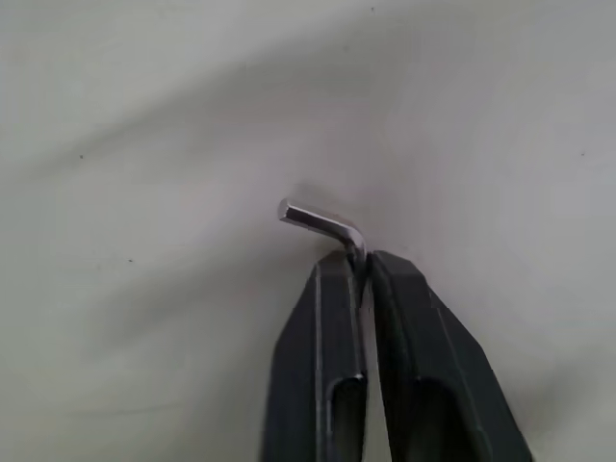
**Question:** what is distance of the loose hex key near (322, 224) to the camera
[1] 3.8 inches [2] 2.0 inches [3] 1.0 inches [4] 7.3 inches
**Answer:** [1]

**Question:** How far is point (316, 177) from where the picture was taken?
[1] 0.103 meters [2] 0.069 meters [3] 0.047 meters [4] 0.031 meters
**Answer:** [1]

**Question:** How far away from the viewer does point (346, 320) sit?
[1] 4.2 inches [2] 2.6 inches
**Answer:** [2]

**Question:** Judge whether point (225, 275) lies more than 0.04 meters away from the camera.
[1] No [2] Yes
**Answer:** [2]

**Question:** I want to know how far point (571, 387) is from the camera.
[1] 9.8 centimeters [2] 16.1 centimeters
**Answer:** [1]

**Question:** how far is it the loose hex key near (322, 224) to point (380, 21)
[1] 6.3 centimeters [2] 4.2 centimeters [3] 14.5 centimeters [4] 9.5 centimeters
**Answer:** [1]

